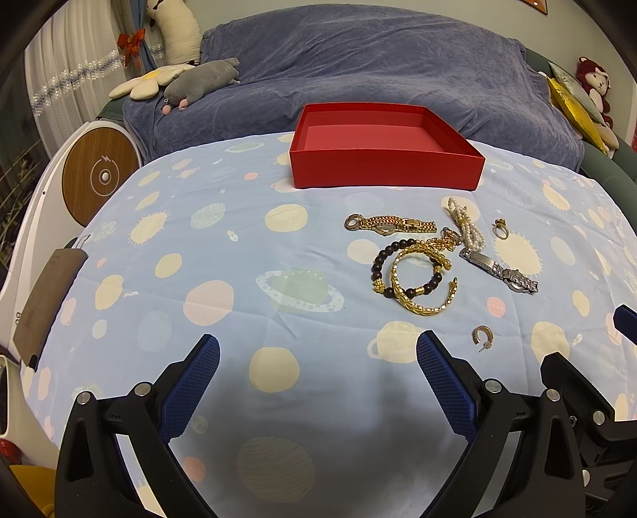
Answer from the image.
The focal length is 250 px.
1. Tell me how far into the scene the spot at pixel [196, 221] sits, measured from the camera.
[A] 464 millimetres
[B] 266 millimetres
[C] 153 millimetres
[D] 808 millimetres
[B]
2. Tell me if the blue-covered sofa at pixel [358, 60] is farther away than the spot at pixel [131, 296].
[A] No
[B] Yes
[B]
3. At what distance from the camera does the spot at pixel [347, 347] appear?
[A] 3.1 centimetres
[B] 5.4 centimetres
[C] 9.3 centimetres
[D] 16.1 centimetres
[D]
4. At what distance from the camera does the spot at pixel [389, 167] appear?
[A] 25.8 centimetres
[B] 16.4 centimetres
[A]
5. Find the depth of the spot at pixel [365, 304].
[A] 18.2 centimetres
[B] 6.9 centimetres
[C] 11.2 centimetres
[A]
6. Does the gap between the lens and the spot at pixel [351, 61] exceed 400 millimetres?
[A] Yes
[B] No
[A]
